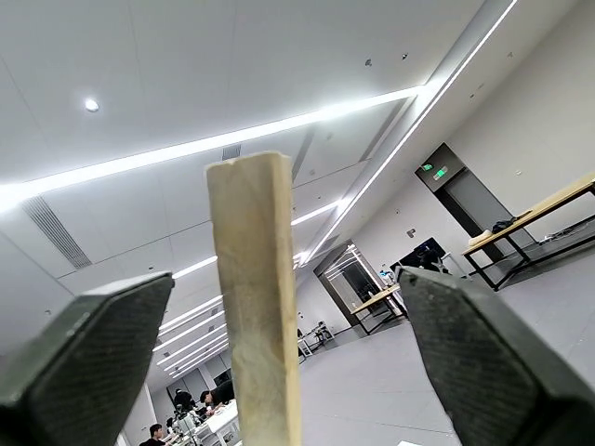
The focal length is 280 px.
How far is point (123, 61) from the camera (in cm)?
151.6
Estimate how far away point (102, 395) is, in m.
0.061
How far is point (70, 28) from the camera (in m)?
1.286
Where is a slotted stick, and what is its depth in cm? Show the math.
Location: (248, 188)
Opposite edges: (224, 301), (294, 299)
Span in the image = √((294 − 224)² + (301 − 299)²) = 70 px
True span ≈ 2.3 cm
Distance from the camera = focal length × true span / span in the image = 280 × 2.3 / 70 = 9.2 cm
